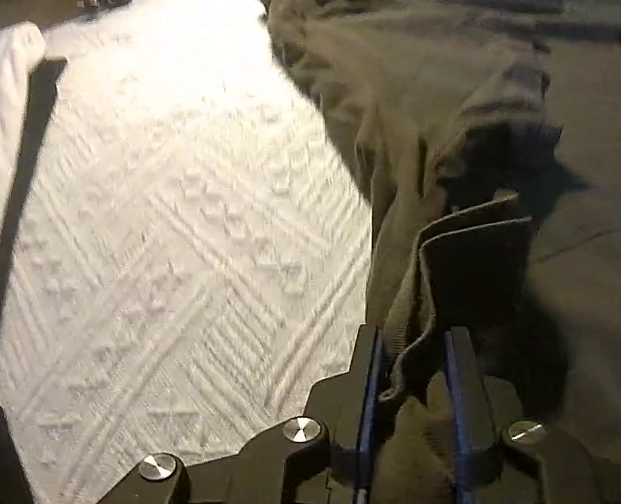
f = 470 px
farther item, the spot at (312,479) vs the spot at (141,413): the spot at (141,413)
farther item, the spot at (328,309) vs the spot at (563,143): the spot at (563,143)
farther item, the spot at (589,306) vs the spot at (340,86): the spot at (340,86)
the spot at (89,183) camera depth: 214 millimeters
